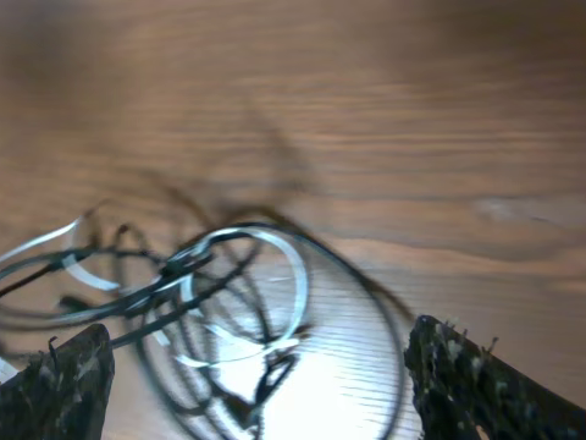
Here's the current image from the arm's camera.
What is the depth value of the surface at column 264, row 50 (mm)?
271 mm
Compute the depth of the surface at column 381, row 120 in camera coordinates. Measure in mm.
259 mm
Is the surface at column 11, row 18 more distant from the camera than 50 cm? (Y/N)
N
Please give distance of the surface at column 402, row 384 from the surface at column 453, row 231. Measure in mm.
105 mm
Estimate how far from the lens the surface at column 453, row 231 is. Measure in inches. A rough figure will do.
10 in
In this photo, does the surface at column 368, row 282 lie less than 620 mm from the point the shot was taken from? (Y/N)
Y
